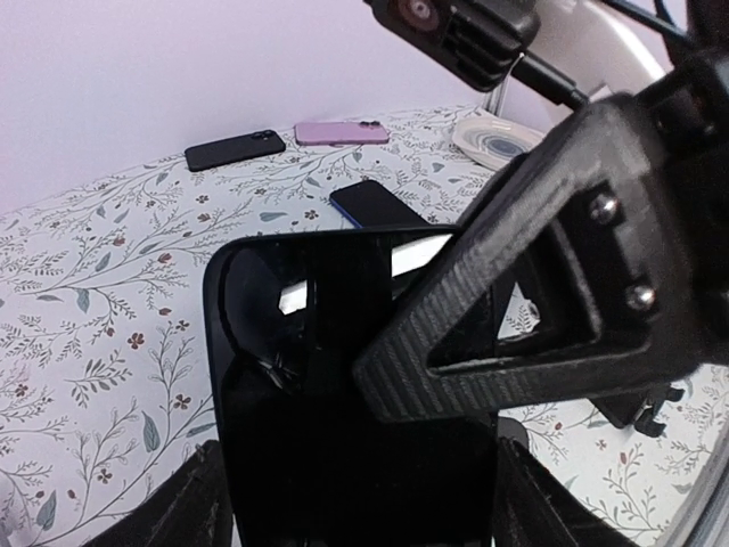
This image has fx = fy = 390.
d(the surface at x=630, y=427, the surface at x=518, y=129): 549 mm
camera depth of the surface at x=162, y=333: 309 mm
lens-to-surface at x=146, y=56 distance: 414 mm
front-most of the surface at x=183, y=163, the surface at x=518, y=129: The surface at x=183, y=163
